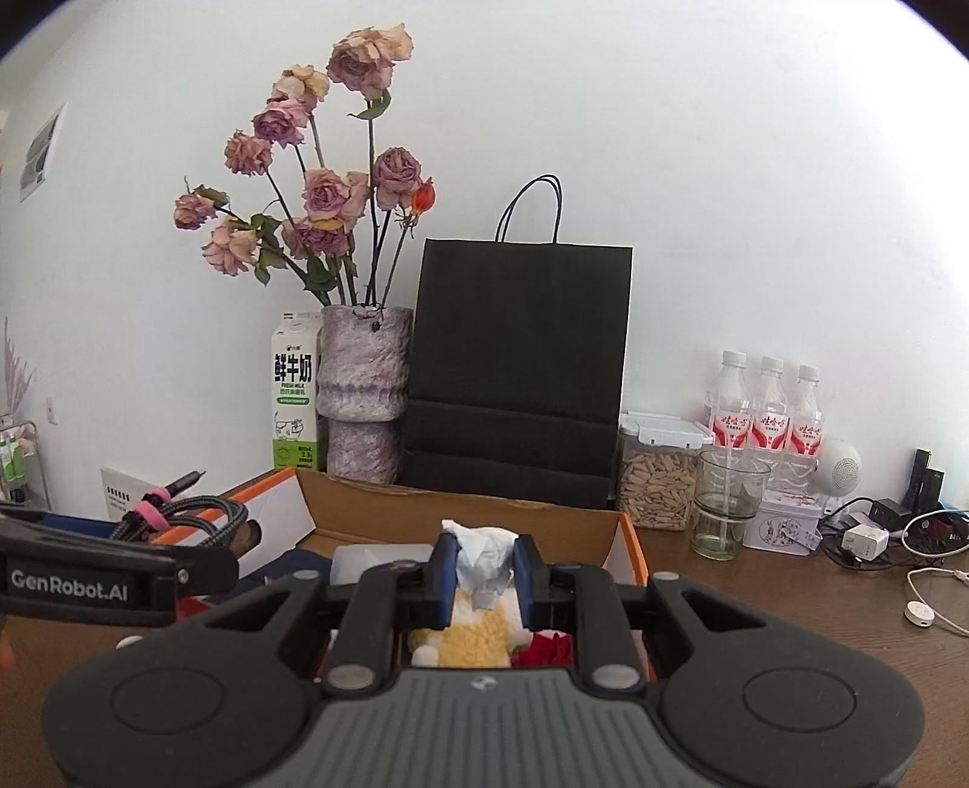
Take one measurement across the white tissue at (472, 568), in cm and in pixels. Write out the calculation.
Real span: about 2.1 cm
Opposite edges: (469, 593), (479, 527)
Apparent span = sqrt((479 - 469)^2 + (593 - 527)^2) = 67 px
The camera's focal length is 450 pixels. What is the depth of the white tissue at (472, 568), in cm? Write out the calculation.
Distance = focal length * real span / apparent span = 450 * 2.1 / 67 = 14.1 cm
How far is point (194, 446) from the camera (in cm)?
79.6
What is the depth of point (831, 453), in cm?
49.2
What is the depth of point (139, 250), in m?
0.740
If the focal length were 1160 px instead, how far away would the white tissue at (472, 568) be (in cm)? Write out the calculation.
Distance = focal length * real span / apparent span = 1160 * 2.1 / 67 = 36.4 cm
